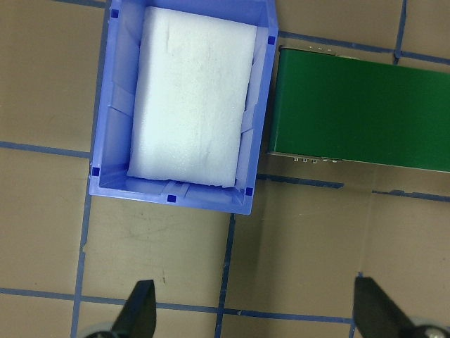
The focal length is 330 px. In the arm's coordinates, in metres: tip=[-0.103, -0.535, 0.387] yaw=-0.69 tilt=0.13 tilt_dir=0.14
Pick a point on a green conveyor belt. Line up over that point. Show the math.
Green conveyor belt: pixel (342, 108)
Going straight down, the gripper lands at: (221, 213)
Offset right in the image ≈ 0.187 m
Offset up in the image ≈ 0.140 m
Image right, in the arm's axes = (cos(yaw), sin(yaw)) = (cos(-0.69), sin(-0.69)) = (0.771, -0.637)
Image up, in the arm's axes = (-sin(yaw), cos(yaw)) = (0.637, 0.771)
Move = offset right × image right + offset up × image up = 0.187 × (0.771, -0.637) + 0.140 × (0.637, 0.771) = (0.233, -0.011) m
New position = tip + move = (-0.103, -0.535) + (0.233, -0.011) = (0.130, -0.546) m
Length of the move = √(0.233² + (-0.011)²) = 0.233 m
Lined up to begin with (within 0.02 m)? 0.233 ≥ 0.02, so no
